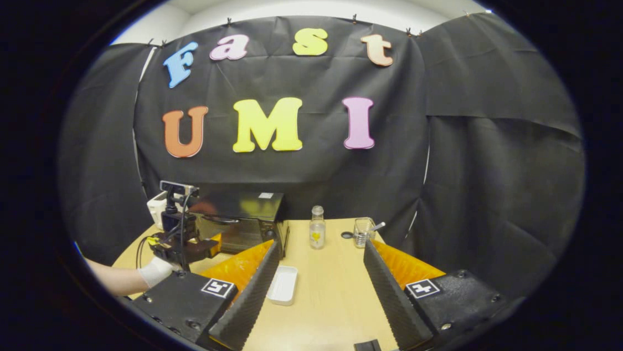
Comparing the white rectangular tray near (283, 285) with pixel (252, 187), the nearer to the camera is the white rectangular tray near (283, 285).
Depth-wise, pixel (329, 165) exceeds pixel (276, 230) by 35.4 centimeters.
The 3D distance between pixel (464, 177) and the white rectangular tray near (283, 285) comes to 92.4 centimeters.
A straight line from pixel (446, 151) to pixel (329, 165) would be 65.3 centimeters long.
The photo places pixel (464, 177) at a depth of 62.6 centimeters.
Of the two, pixel (446, 151) and pixel (463, 189), the farther is pixel (446, 151).
The distance from the camera to pixel (395, 91) is 79.6 centimeters.
Measured in 3D, the distance from pixel (252, 187) to pixel (463, 189) is 107.5 centimeters.
